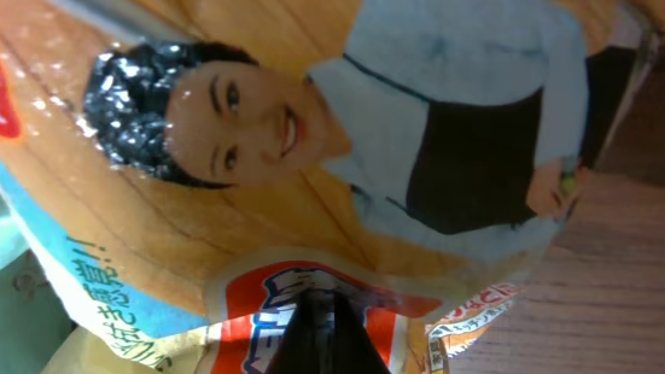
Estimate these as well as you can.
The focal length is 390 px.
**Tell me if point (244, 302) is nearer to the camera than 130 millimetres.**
Yes

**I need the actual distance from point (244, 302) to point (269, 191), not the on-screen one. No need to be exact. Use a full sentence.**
The direct distance between point (244, 302) and point (269, 191) works out to 30 millimetres.

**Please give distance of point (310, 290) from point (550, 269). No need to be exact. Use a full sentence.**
The distance from point (310, 290) to point (550, 269) is 68 millimetres.

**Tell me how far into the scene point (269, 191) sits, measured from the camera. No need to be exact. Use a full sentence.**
The camera sees point (269, 191) at a depth of 63 millimetres.

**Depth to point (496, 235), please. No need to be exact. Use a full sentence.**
The estimated depth of point (496, 235) from the camera is 77 millimetres.

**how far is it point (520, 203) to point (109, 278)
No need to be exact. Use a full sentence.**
The straight-line distance between point (520, 203) and point (109, 278) is 77 millimetres.

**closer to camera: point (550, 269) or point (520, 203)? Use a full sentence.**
Looking at point (550, 269) and point (520, 203), what sits nearer the lens is point (520, 203).

